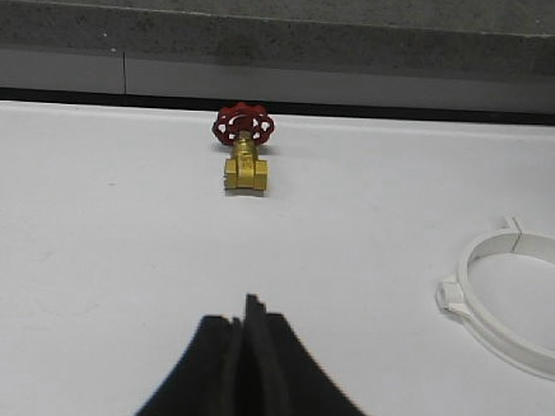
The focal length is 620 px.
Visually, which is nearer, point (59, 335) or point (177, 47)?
point (59, 335)

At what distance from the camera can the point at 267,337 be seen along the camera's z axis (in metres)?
0.113

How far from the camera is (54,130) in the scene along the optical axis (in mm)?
538

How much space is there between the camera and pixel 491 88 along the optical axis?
602 millimetres

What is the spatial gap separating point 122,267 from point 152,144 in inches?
5.89

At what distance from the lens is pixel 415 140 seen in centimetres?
58.9

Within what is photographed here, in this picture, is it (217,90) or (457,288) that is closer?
(457,288)

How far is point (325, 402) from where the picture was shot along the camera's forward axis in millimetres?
89

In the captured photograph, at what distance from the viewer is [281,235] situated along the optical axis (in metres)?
0.471

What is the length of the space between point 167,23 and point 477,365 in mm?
359

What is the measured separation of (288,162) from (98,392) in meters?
0.264

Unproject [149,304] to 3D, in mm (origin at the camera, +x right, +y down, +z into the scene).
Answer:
(-84, 63, 405)

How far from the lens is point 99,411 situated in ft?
1.126

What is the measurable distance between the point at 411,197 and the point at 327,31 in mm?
159

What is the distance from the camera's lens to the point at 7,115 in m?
0.546

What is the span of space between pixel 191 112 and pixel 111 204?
14.8 centimetres

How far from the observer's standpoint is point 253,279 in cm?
43.4

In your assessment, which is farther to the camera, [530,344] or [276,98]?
[276,98]

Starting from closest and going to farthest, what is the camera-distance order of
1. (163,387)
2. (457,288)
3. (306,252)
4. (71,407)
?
1. (163,387)
2. (71,407)
3. (457,288)
4. (306,252)

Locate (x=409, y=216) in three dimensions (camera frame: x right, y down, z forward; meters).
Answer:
(0.105, 0.007, 0.505)

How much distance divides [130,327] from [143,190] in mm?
137

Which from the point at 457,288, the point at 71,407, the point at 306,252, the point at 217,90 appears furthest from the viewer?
the point at 217,90

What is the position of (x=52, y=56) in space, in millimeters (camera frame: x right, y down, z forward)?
(-198, -134, 543)
